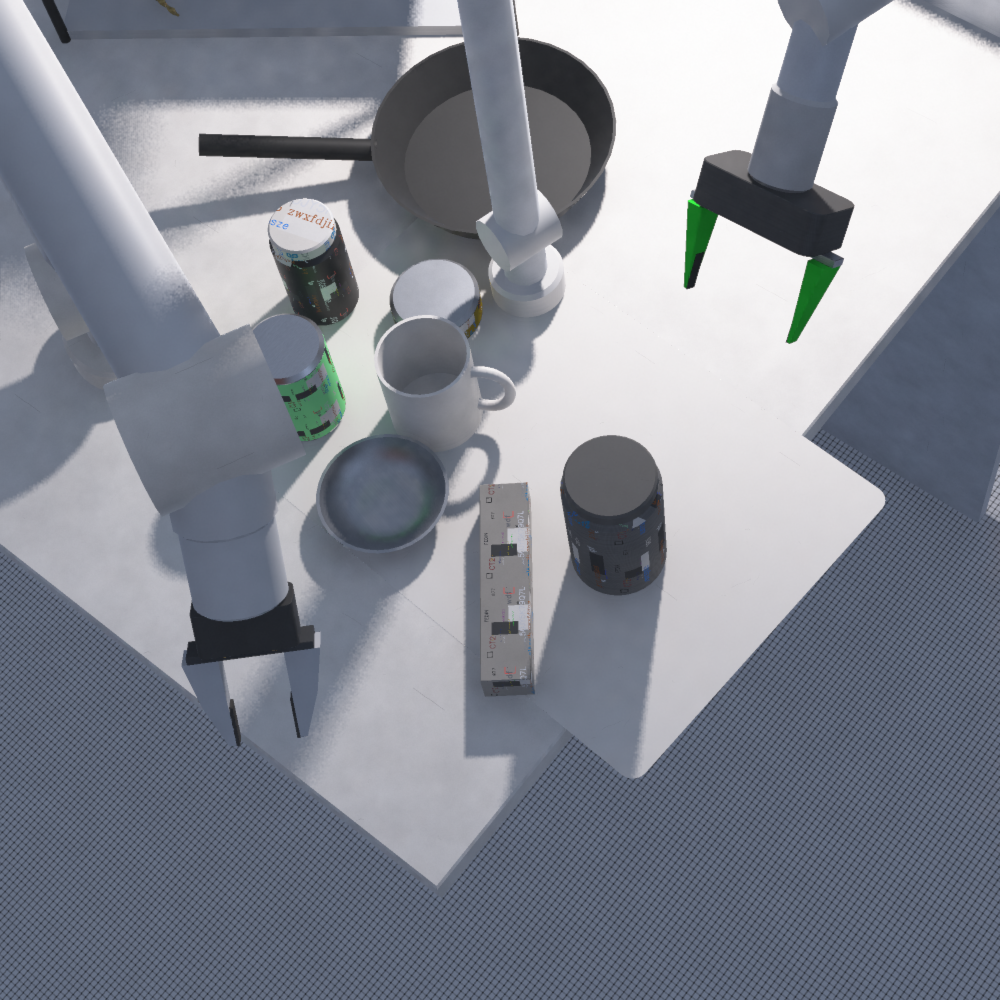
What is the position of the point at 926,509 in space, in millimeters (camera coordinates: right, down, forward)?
(615, 14, 2621)

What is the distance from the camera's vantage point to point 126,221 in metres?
1.17

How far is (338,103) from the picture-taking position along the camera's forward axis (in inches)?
73.16

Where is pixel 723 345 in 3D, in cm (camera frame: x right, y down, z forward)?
(20.6, -14.2, 167.6)

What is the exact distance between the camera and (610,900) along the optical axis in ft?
7.91

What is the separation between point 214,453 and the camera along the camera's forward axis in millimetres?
1133

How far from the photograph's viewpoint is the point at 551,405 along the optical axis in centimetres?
166.7

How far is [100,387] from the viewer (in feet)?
5.64

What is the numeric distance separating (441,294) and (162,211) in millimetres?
324

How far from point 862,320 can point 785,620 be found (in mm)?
957

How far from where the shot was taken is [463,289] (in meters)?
1.69

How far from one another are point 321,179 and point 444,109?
0.473 ft

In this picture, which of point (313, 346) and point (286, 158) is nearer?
point (313, 346)

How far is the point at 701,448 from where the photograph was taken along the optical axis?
162.9 cm

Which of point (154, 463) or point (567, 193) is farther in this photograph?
point (567, 193)

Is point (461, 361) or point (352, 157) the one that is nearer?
point (461, 361)

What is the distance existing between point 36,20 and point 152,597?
2.348 feet

